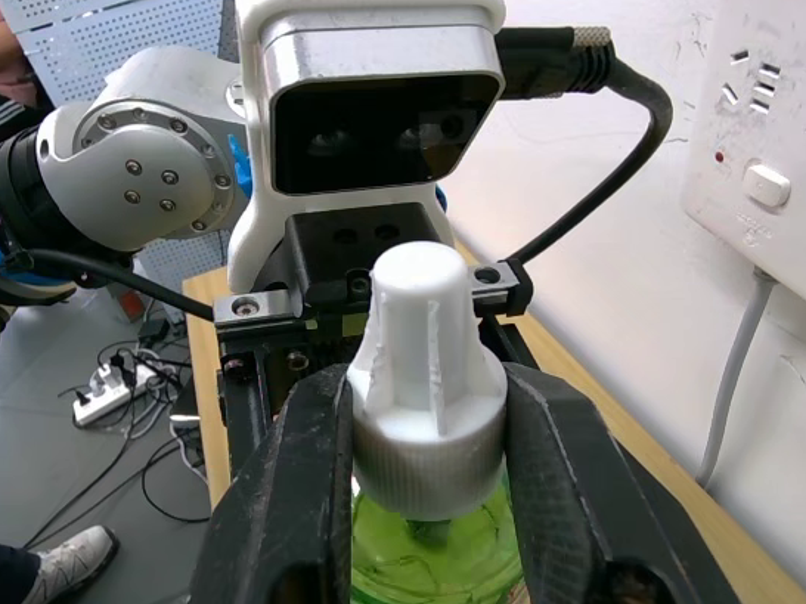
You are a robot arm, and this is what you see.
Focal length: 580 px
1. What's the biggest dimension of the white cap, in cm? Tell me briefly.
Around 4.5 cm long.
2. is the white cap over 6.1 cm wide
No.
3. Camera-to-bottle at [437, 575] range, in cm? Tell me briefly.
It's 10.8 cm away.
